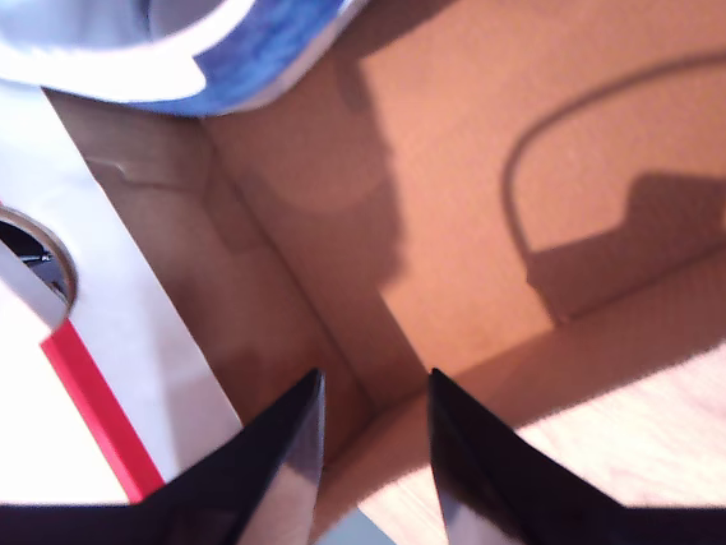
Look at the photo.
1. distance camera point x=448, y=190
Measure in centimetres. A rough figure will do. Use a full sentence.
The depth of point x=448, y=190 is 21 cm.
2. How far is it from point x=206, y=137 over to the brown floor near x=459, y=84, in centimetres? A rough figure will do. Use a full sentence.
The 3D distance between point x=206, y=137 and the brown floor near x=459, y=84 comes to 11 cm.
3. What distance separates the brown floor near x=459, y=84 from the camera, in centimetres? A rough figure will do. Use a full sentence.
Seen from the camera, the brown floor near x=459, y=84 lies at a depth of 20 cm.
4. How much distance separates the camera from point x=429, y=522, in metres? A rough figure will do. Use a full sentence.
Point x=429, y=522 has a depth from the camera of 0.25 m.
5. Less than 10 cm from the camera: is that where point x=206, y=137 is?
no
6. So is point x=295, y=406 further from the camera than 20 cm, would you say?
no
